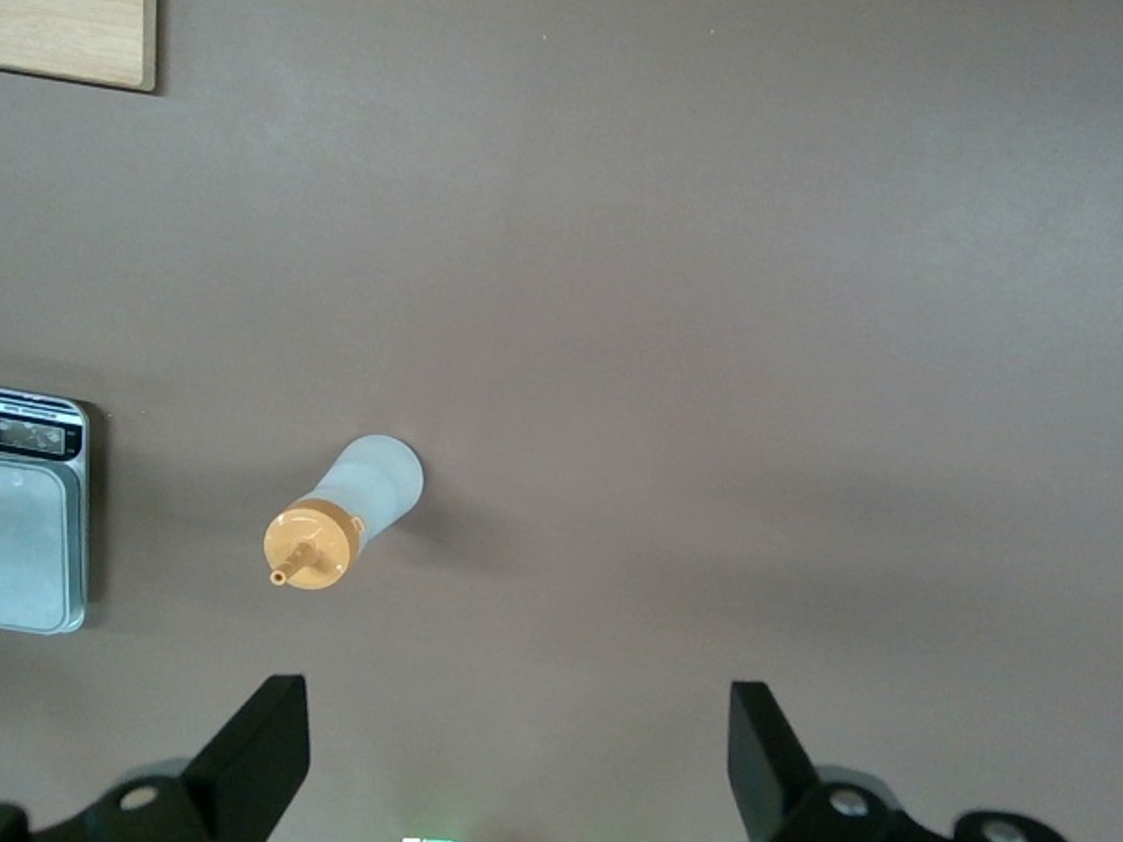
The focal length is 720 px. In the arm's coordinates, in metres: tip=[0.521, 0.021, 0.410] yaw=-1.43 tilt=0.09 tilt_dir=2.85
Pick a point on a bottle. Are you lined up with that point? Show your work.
Bottle: pixel (370, 486)
Where the gripper would land: (573, 405)
Offset right in the picture ≈ -0.139 m
Offset up in the picture ≈ -0.043 m
Picture right, in the arm's axes = (cos(yaw), sin(yaw)) = (cos(-1.43), sin(-1.43)) = (0.140, -0.990)
Picture up, in the arm's axes = (-sin(yaw), cos(yaw)) = (0.990, 0.140)
Move = offset right · picture right + offset up · picture up = -0.139 · (0.140, -0.990) + (-0.043) · (0.990, 0.140) = (-0.062, 0.132) m
Target = tip + move = (0.521, 0.021) + (-0.062, 0.132) = (0.459, 0.153) m
Distance to move = √((-0.062)² + 0.132²) = 0.146 m
Lined up (within 0.02 m)? 0.146 ≥ 0.02, so no
